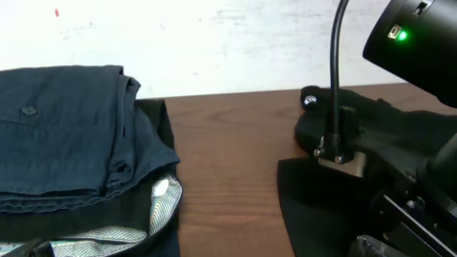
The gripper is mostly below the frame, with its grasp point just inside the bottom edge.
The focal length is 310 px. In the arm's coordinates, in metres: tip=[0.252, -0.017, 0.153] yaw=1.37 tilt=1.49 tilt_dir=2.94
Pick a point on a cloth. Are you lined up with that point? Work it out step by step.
Cloth: at (21, 141)
Going straight down, the gripper lands: below the picture
Error right in the picture: about -0.172 m
Error up in the picture: about 0.189 m
Picture right, in the arm's axes = (cos(yaw), sin(yaw)) = (cos(1.37), sin(1.37)) = (0.199, 0.980)
Picture up, in the arm's axes = (-sin(yaw), cos(yaw)) = (-0.980, 0.199)
Move = error right * picture right + error up * picture up = -0.172 * (0.199, 0.980) + 0.189 * (-0.980, 0.199) = (-0.219, -0.131) m
Target = tip + move = (0.252, -0.017) + (-0.219, -0.131) = (0.033, -0.148) m
Distance to move = sqrt((-0.219)^2 + (-0.131)^2) = 0.255 m
Lined up (within 0.02 m)? 0.255 >= 0.02, so no
